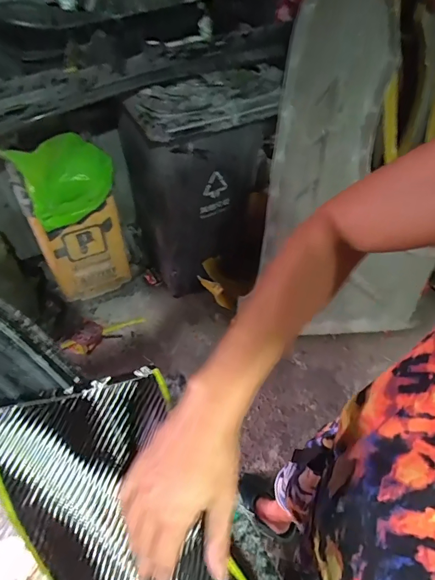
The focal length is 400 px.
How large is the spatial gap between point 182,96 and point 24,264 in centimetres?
113.5

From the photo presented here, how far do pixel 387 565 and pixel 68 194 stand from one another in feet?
3.78

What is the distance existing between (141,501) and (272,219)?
1091mm

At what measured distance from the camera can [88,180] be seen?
1167 millimetres

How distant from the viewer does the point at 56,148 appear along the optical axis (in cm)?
114.2

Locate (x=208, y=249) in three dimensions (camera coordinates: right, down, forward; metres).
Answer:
(-0.035, -0.164, 1.624)

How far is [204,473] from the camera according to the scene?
32.4 centimetres

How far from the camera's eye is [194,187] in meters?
1.36

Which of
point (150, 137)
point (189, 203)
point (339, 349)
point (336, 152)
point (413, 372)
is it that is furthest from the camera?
point (339, 349)

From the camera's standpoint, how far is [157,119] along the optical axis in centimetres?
108.7

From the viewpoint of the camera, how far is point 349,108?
48.82 inches

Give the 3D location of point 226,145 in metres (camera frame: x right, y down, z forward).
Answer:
(0.028, -0.445, 1.231)

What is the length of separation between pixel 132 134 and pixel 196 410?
1.30 m

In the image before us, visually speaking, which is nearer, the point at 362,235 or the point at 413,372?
the point at 413,372

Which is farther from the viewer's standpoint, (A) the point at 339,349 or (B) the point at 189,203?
(A) the point at 339,349

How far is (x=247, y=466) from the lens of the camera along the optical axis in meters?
1.35

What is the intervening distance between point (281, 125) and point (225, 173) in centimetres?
24.9

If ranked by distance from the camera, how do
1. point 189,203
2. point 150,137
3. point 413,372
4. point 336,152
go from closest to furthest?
point 413,372, point 150,137, point 336,152, point 189,203

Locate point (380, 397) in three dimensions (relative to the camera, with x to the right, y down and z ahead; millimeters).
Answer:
(138, 91, 338)

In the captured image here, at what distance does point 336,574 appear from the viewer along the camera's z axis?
0.37 metres

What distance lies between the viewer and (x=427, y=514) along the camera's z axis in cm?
26.9

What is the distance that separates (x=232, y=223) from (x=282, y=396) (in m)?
0.69

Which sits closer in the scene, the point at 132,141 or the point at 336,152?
the point at 336,152
